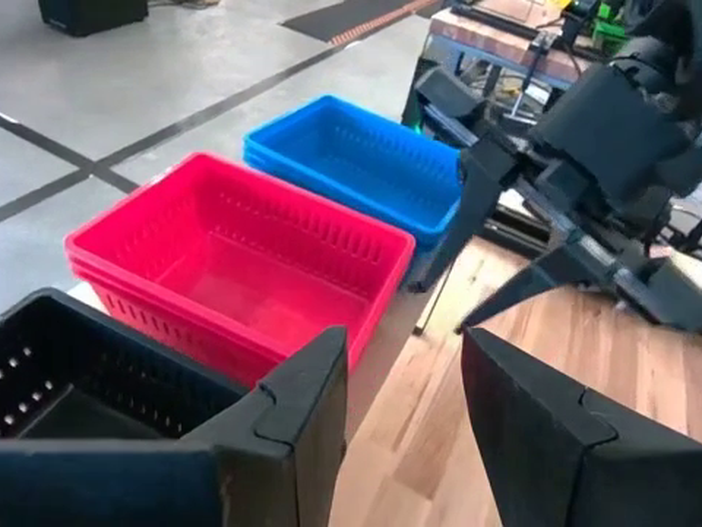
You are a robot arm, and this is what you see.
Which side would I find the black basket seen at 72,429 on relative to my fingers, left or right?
Left!

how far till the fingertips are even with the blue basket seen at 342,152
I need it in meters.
Still 0.337 meters.

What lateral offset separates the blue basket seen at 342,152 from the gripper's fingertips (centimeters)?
Best guess: 3.6 centimeters to the left.

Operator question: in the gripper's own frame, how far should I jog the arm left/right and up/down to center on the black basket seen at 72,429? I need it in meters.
Move 0.154 meters to the left and 0.095 meters down.

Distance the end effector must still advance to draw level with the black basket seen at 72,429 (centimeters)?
Around 8.8 centimeters forward.

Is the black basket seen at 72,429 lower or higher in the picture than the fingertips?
The black basket seen at 72,429 is lower in the picture.

